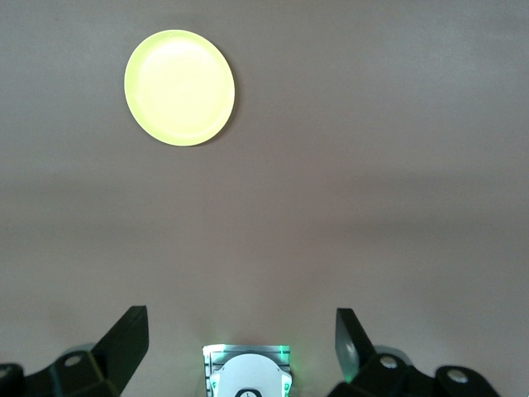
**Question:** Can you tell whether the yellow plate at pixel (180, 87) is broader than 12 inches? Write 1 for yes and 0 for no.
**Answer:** 0

